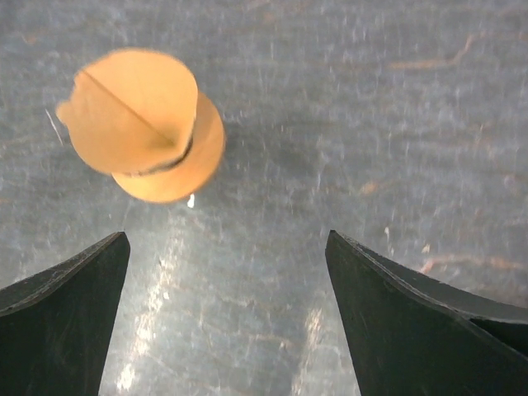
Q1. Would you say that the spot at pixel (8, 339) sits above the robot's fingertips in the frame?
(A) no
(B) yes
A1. (A) no

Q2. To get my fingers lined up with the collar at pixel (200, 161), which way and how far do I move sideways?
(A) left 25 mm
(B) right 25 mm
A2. (A) left 25 mm

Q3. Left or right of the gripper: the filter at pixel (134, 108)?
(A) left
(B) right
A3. (A) left

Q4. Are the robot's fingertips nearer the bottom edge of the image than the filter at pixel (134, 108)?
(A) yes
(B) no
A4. (A) yes

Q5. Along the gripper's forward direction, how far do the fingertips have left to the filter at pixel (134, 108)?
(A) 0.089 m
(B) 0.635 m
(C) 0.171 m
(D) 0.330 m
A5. (C) 0.171 m

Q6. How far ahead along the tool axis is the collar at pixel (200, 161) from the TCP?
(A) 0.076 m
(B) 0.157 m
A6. (B) 0.157 m

